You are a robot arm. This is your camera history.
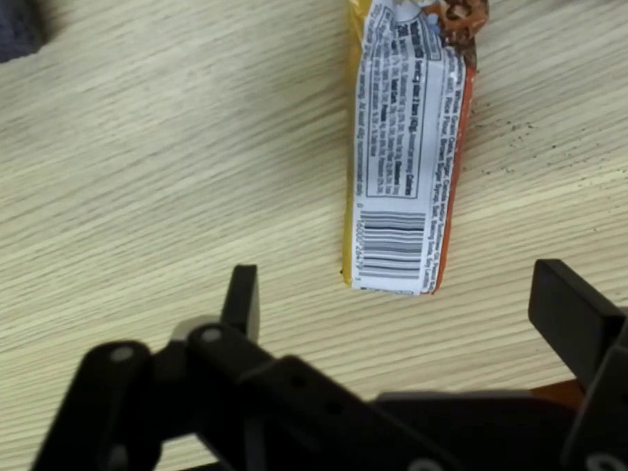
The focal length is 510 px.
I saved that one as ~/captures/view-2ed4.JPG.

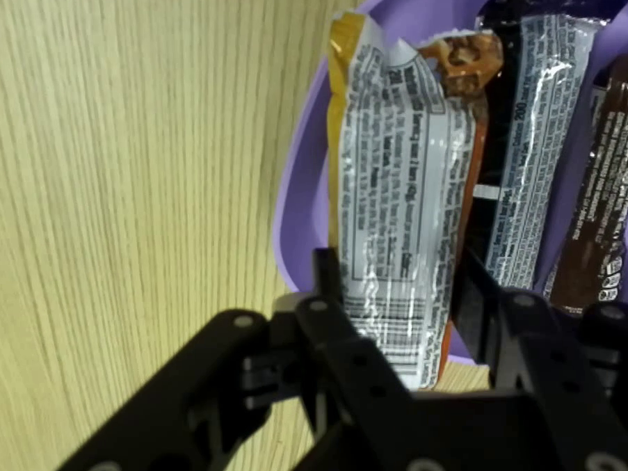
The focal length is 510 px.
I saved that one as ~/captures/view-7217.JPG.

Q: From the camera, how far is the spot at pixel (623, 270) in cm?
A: 23.0 cm
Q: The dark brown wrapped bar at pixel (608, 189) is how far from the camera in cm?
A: 19.8 cm
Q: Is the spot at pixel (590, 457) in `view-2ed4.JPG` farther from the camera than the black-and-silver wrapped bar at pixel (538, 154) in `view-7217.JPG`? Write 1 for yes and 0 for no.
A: 0
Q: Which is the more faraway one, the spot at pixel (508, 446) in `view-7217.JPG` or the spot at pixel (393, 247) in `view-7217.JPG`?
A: the spot at pixel (393, 247) in `view-7217.JPG`
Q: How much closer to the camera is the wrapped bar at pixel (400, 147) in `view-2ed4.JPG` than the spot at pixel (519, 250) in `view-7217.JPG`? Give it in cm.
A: 4.8 cm
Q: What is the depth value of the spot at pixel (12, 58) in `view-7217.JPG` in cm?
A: 21.7 cm
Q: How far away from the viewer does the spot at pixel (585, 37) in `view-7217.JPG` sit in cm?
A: 17.6 cm
